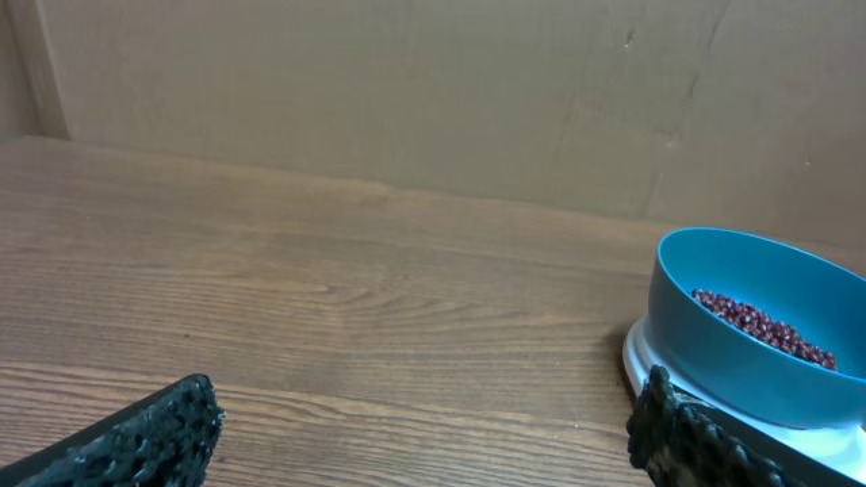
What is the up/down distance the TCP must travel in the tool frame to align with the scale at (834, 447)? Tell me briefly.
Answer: 16.4 centimeters down.
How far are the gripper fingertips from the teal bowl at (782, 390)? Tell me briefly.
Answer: 25.5 centimeters.
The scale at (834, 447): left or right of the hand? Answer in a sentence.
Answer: That's right.
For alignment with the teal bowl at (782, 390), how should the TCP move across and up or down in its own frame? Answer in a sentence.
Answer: Shift 19.9 centimeters right and 11.1 centimeters down.
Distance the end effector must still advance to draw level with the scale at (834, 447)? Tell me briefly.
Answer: 12.1 centimeters along the approach axis.
